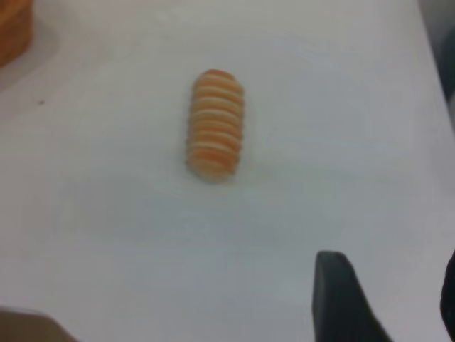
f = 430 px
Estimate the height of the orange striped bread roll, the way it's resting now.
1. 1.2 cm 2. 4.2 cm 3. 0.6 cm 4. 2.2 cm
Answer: 2
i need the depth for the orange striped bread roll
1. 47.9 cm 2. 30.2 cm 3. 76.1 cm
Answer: 1
